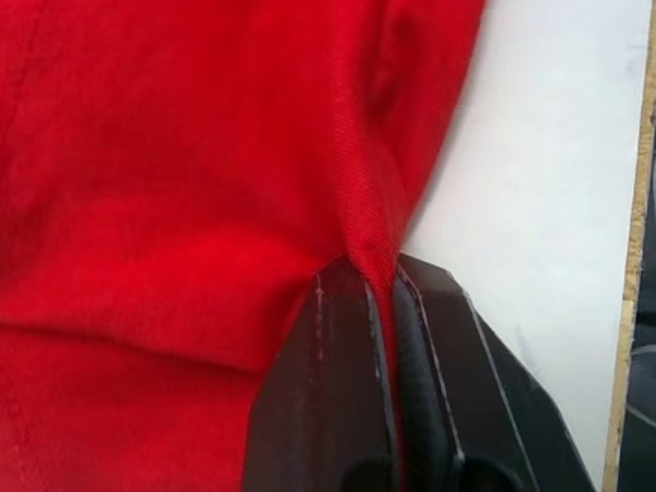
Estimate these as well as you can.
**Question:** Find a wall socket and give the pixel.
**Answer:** No wall socket in view.

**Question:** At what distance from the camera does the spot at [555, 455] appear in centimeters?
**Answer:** 6.2

